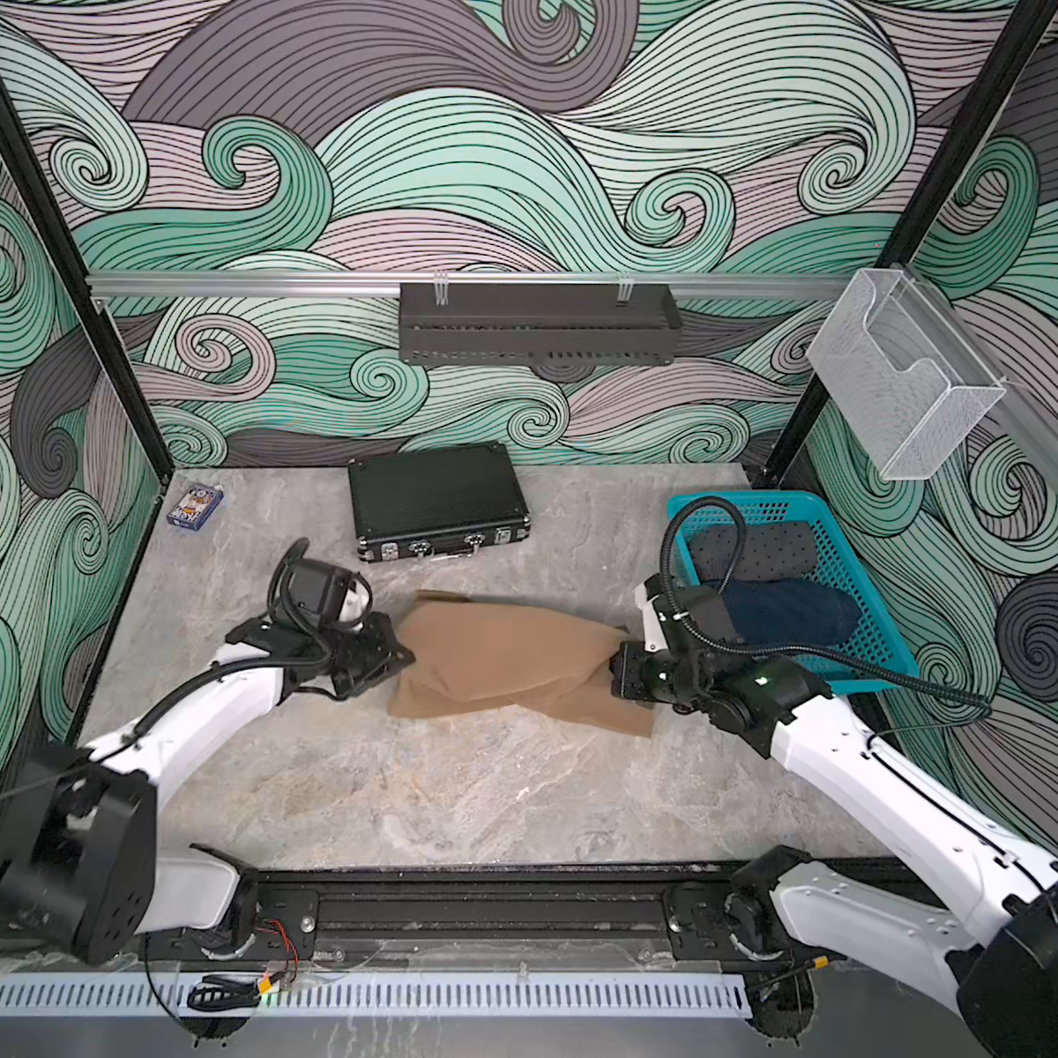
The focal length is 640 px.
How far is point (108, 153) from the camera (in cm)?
84.7
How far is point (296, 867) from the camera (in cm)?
79.7
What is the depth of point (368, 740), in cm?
90.5
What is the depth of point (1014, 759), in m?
0.77
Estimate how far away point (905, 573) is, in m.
0.95
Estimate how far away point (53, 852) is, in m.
0.44
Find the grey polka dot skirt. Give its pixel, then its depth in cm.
(770, 550), 103.0 cm
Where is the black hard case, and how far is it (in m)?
(444, 502), 1.125 m
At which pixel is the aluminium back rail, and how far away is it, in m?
(103, 285), 0.970 m
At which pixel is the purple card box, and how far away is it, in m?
(196, 506), 1.162 m
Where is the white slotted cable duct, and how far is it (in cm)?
(3, 995), 71.3 cm
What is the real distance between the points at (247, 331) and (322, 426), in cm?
23.1
